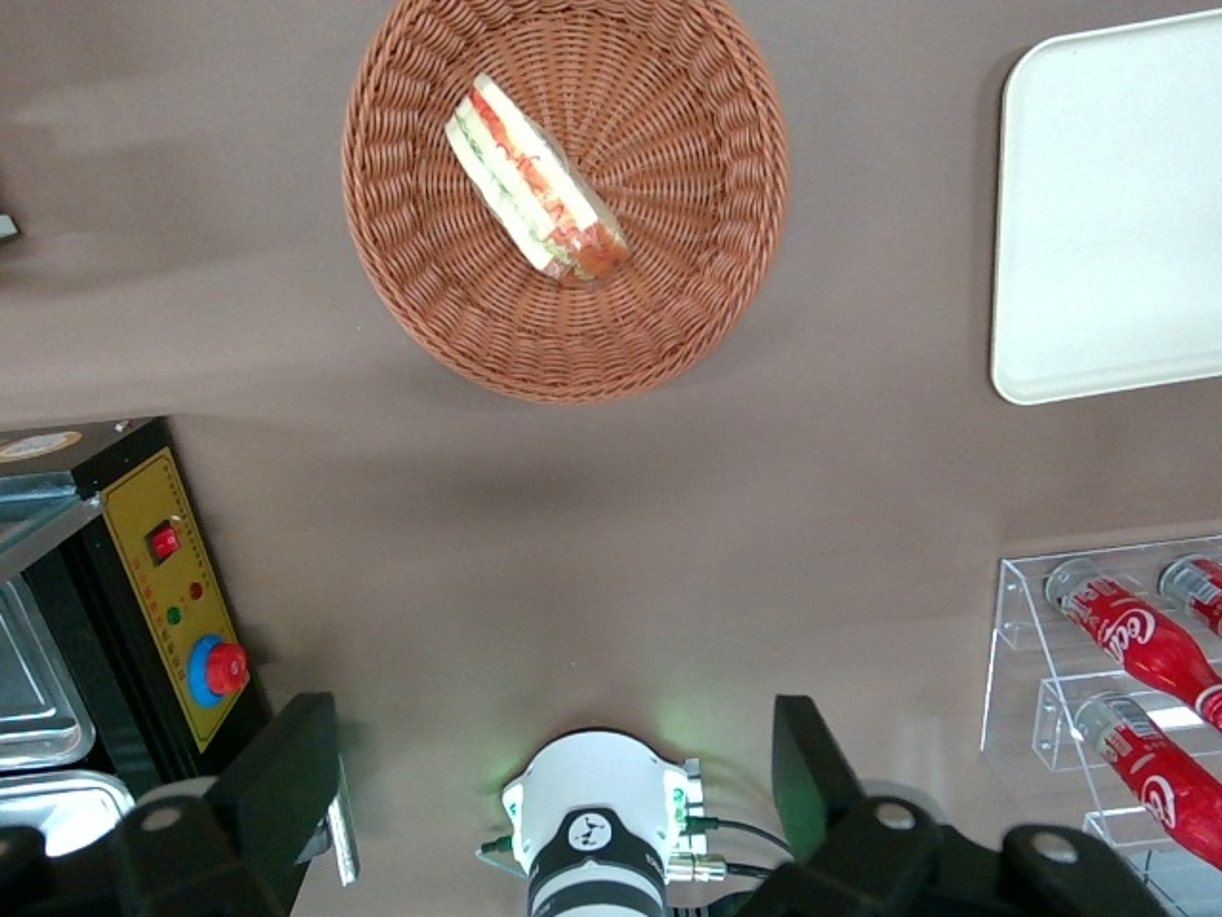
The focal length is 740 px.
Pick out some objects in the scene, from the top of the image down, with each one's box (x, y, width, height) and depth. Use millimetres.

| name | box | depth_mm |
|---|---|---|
| brown wicker basket | [344, 0, 445, 403] | 505 |
| white tray | [993, 10, 229, 393] | 574 |
| wrapped sandwich | [445, 75, 183, 210] | 430 |
| clear acrylic rack | [981, 535, 241, 382] | 715 |
| red soda bottle | [1044, 558, 178, 172] | 560 |
| red soda bottle | [1075, 692, 147, 177] | 557 |

